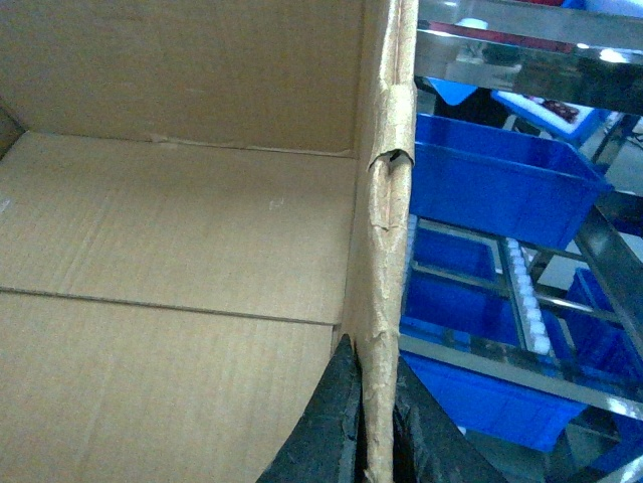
Please tell me the depth of the spot at (68, 77) as seen from the camera.
Answer: 28.5 cm
Determine the distance from the spot at (241, 291) to the spot at (279, 296).
Answer: 2.6 cm
From where this photo was taken, how far away is the spot at (279, 296)?
Answer: 27.2 cm
